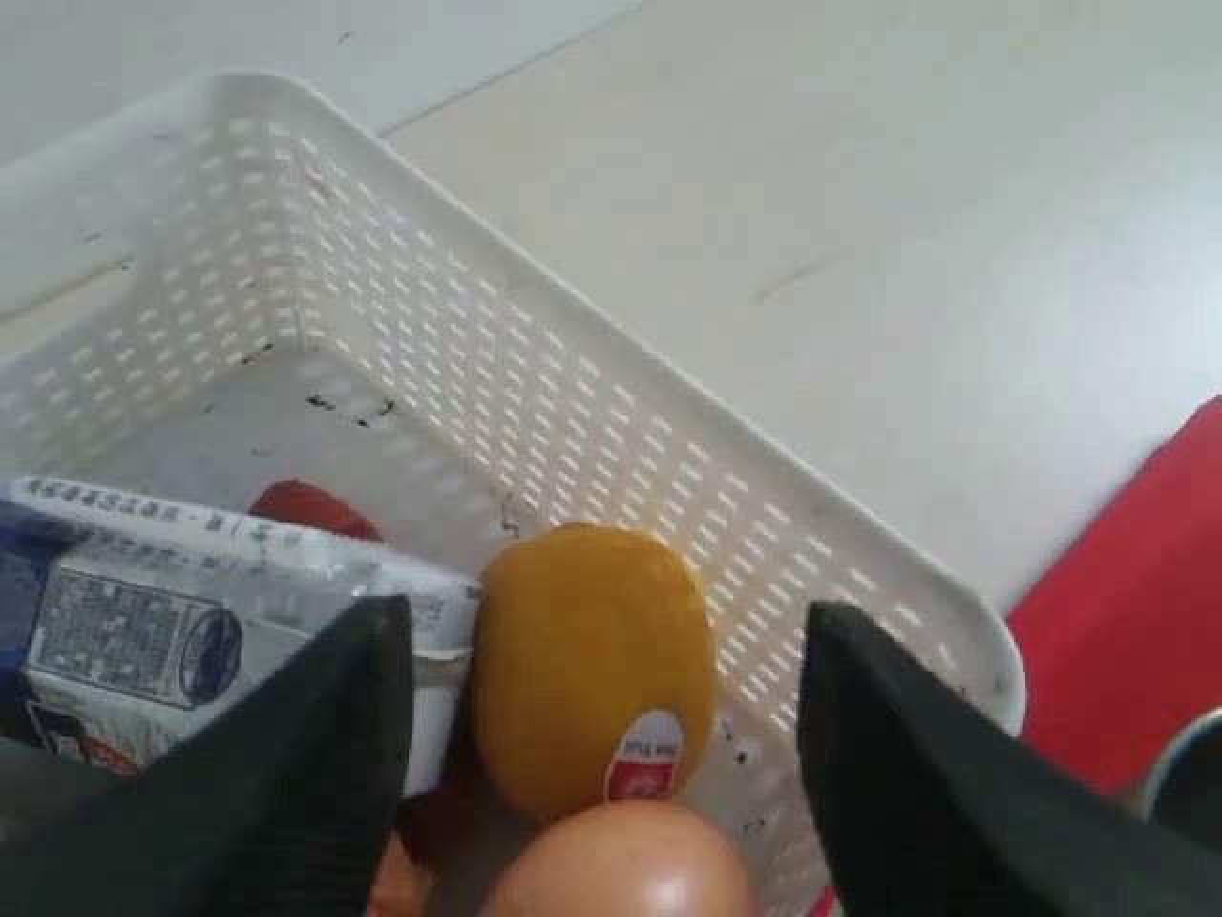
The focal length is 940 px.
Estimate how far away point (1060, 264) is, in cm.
34.5
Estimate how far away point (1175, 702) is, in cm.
25.2
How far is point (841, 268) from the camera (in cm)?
33.2
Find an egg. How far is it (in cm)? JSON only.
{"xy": [621, 858], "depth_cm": 16.0}
